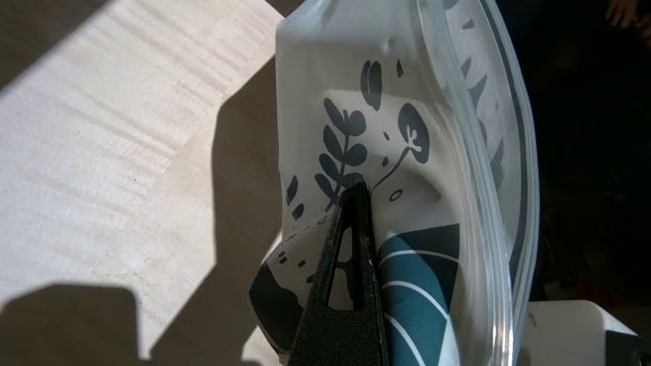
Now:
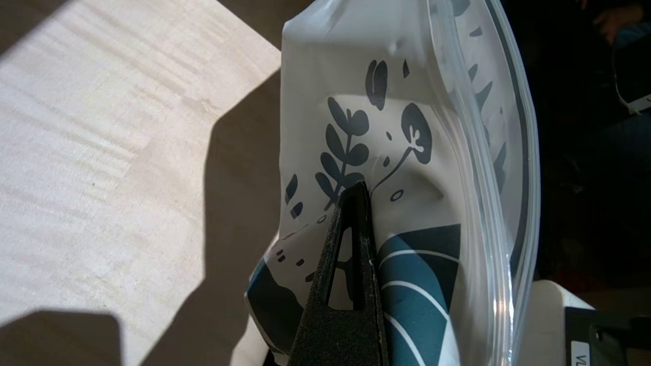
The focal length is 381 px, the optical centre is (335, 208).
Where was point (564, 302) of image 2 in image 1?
[605, 325]
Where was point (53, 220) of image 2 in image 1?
[95, 214]
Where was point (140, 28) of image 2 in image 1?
[185, 23]
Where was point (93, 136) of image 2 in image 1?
[136, 131]
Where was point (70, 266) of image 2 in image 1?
[109, 262]
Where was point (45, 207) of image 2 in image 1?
[88, 201]
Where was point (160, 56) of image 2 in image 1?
[203, 51]
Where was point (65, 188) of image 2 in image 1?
[107, 183]
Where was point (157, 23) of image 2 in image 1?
[202, 18]
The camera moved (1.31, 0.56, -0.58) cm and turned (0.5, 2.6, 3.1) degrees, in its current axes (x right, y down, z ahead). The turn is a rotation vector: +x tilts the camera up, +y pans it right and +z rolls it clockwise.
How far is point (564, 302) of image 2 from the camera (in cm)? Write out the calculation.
Match in image 1: (605, 325)
Lens distortion: small
With the camera's turn undone = (605, 325) rotated by (-0.5, -2.6, -3.1) degrees = (586, 311)
Disparity in x = 586 − 564 = 22 px
Pixels from centre = 586 − 335 = 251 px
Depth = (focal length × move right − pixels from centre × move ahead) / disparity = (381 × 1.31 − 251 × (-0.58)) / 22 = (499.11 − (-145.58)) / 22 = 644.69 / 22 = 29.3 cm
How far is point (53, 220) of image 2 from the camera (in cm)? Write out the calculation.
Match in image 1: (95, 214)
Lens distortion: small
With the camera's turn undone = (95, 214) rotated by (-0.5, -2.6, -3.1) degrees = (71, 231)
Disparity in x = 71 − 53 = 18 px
Pixels from centre = 71 − 335 = -264 px
Depth = (focal length × move right − pixels from centre × move ahead) / disparity = (381 × 1.31 − (-264) × (-0.58)) / 18 = (499.11 − 153.12) / 18 = 345.99 / 18 = 19.2 cm
